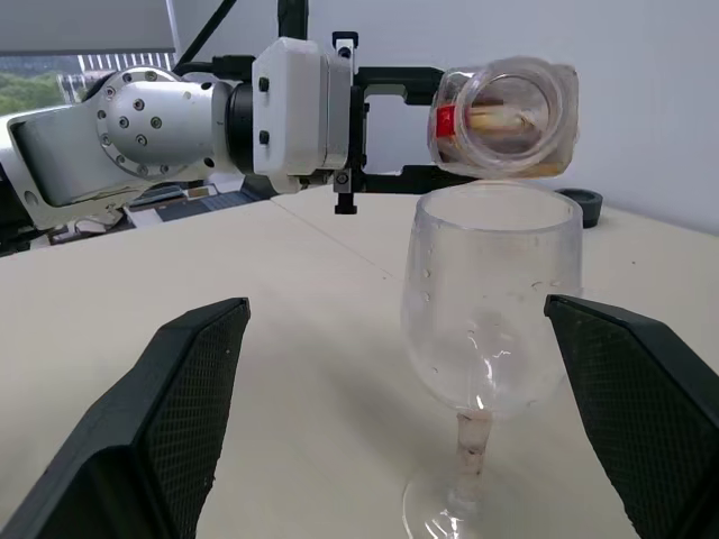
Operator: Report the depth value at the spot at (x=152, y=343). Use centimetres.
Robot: 7.2
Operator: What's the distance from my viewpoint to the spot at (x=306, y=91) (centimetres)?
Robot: 18.2
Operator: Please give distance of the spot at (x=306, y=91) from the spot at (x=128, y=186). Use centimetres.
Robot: 12.4
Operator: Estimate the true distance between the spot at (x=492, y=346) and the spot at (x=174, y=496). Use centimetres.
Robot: 13.5
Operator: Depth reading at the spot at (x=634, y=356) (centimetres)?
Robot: 7.1
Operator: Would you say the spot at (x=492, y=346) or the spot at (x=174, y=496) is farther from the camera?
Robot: spot at (x=492, y=346)
